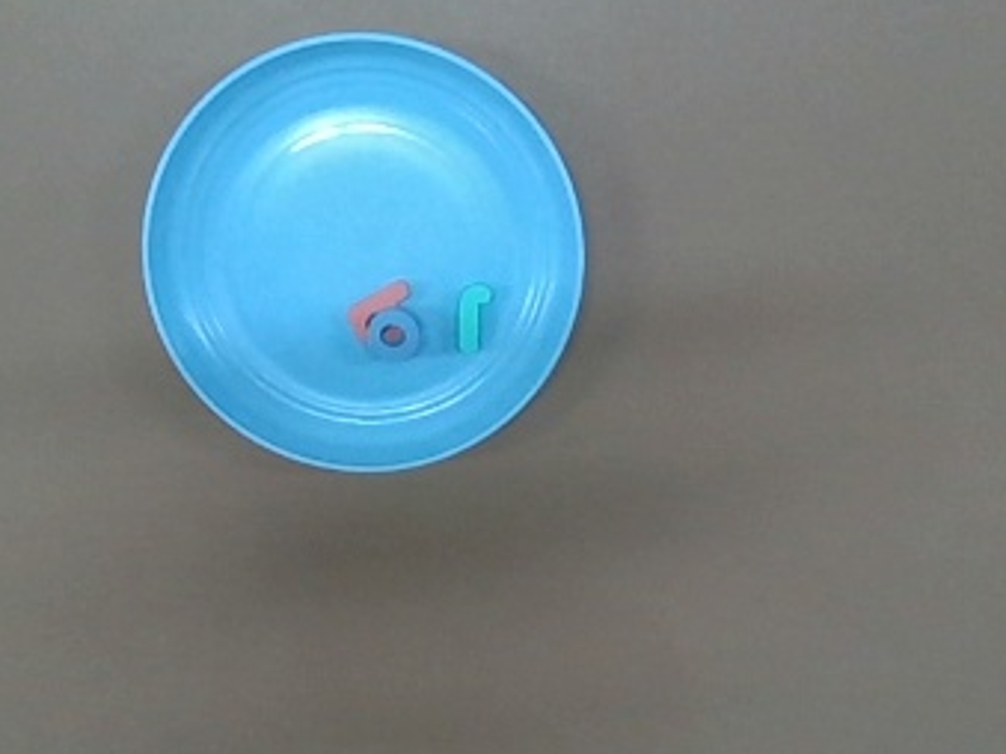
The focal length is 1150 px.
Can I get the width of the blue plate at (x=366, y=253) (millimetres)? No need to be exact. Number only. 196
